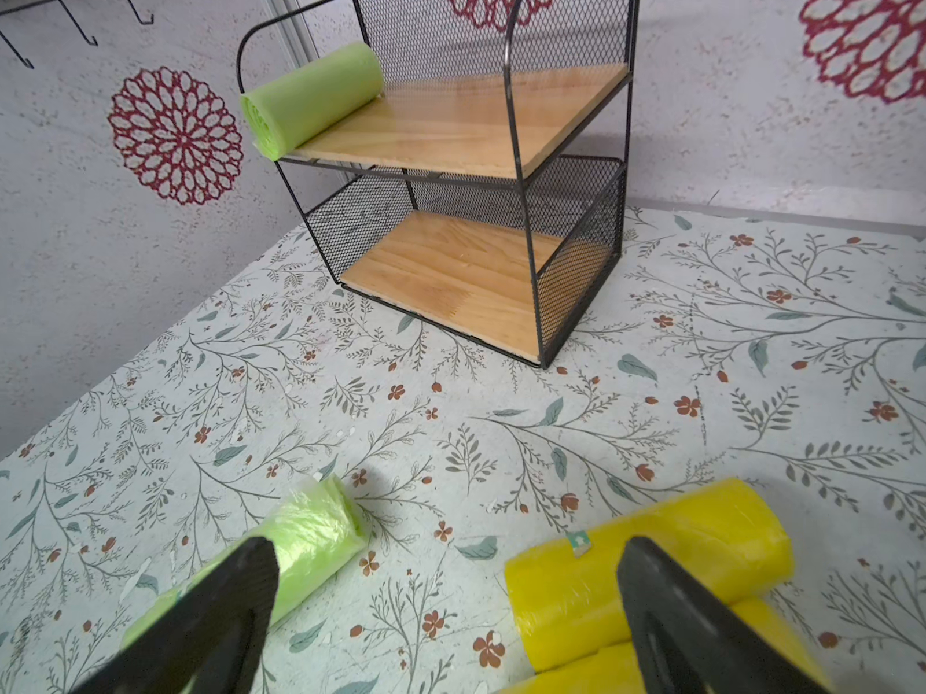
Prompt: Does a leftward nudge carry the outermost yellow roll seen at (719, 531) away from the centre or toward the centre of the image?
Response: toward the centre

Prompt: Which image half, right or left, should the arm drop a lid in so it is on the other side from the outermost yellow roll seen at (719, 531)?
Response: left

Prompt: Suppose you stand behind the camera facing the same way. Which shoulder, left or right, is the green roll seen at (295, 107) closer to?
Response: left

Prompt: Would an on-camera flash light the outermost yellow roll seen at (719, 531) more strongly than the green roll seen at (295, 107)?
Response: yes

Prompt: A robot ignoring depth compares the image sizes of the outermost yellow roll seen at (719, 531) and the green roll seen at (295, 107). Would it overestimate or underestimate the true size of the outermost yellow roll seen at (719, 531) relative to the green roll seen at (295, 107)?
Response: overestimate

